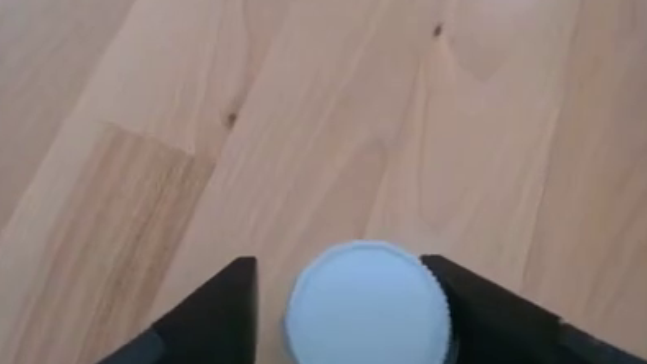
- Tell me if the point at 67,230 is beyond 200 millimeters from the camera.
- no
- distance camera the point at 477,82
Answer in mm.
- The point at 477,82 lies at roughly 172 millimeters from the camera.
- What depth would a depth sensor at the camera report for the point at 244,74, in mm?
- The distance from the camera to the point at 244,74 is 165 millimeters.
